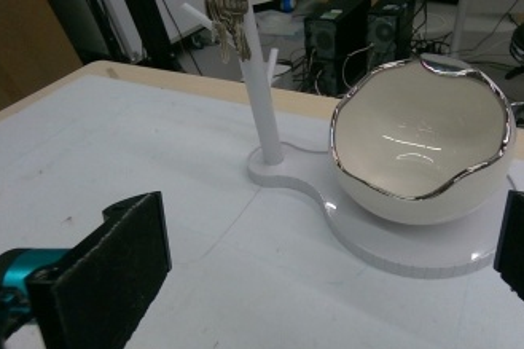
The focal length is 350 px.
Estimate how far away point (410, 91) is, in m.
0.290
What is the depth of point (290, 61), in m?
2.022
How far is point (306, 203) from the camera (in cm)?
32.9
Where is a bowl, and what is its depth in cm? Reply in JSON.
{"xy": [422, 150], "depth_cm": 31.2}
